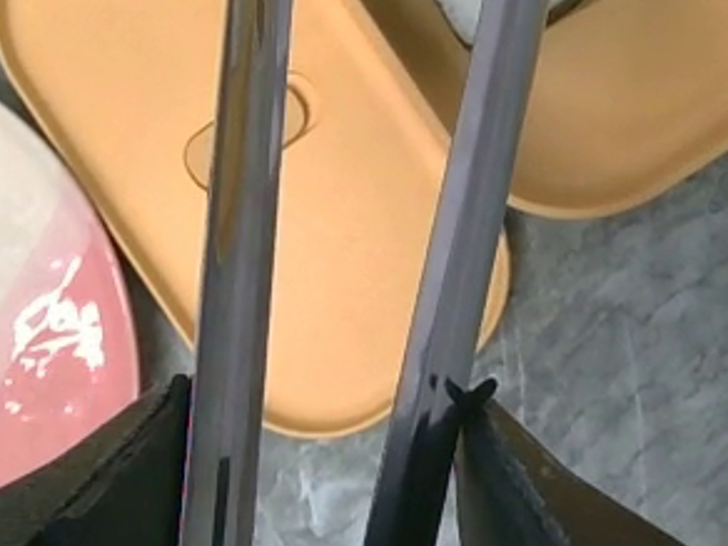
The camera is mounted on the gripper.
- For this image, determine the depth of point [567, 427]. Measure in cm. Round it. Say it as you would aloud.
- Thirty centimetres.
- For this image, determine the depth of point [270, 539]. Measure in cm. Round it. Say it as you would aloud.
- Thirty-two centimetres.
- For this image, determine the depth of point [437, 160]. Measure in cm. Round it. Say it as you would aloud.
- Twenty-nine centimetres.
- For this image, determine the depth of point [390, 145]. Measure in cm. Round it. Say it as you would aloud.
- Twenty-nine centimetres.
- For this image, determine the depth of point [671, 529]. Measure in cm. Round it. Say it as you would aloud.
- Twenty-nine centimetres.
